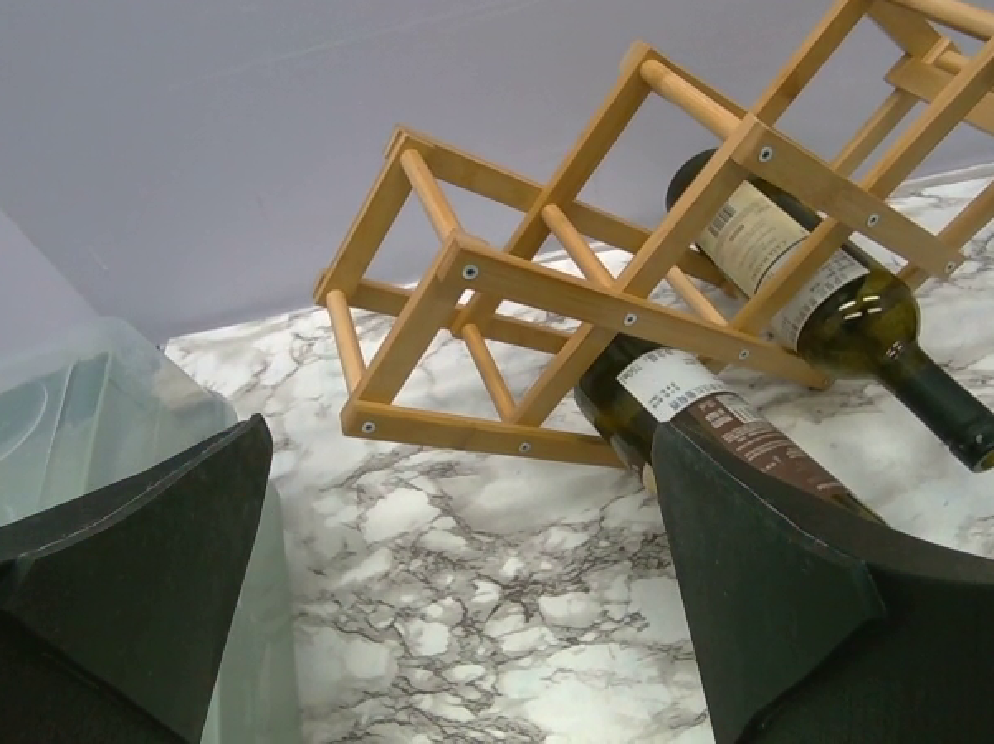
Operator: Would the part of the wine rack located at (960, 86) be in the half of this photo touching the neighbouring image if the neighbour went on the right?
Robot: yes
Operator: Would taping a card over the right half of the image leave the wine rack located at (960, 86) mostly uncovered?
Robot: no
